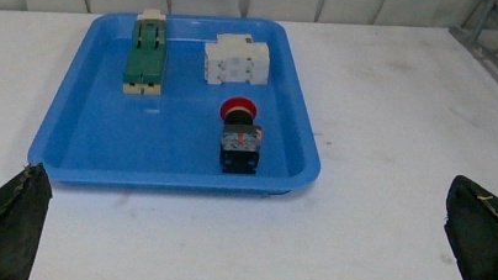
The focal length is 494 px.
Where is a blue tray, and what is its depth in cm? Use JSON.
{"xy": [99, 135], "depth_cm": 51.4}
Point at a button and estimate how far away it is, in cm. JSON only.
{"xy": [240, 132], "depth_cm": 47.6}
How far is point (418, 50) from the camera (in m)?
0.70
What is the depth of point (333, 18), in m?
0.75
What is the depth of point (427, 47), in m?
0.71
